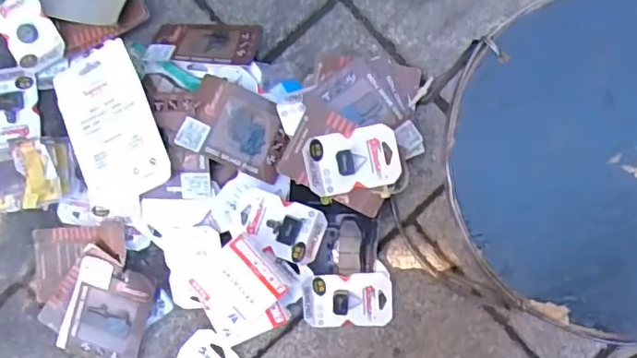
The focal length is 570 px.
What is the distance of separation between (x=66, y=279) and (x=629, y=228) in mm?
558

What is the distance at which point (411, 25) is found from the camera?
660 mm

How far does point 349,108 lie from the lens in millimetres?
615

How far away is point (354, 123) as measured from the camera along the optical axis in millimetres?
610

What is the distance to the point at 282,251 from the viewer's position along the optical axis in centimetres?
62.8

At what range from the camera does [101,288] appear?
0.63m

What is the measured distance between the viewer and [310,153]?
0.61 metres

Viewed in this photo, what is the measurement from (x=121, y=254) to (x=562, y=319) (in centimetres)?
46.0

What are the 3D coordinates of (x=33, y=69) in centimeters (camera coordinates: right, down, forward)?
(-33.7, -12.9, 67.4)

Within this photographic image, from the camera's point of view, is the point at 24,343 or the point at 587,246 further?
the point at 24,343

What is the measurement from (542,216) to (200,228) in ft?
1.23

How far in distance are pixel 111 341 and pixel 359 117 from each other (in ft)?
1.22

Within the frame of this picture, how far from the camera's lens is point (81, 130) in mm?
619

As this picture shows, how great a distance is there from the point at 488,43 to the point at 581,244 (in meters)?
0.14

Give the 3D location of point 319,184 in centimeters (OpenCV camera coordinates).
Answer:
(0.1, 0.5, 61.0)

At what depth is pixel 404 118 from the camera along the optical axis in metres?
0.62

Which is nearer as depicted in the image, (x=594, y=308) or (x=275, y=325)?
(x=594, y=308)

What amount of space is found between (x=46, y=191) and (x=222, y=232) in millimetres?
206

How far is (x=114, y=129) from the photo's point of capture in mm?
617

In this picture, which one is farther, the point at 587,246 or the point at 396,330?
the point at 396,330

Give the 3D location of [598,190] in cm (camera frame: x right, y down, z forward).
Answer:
(18.1, 0.7, 36.8)
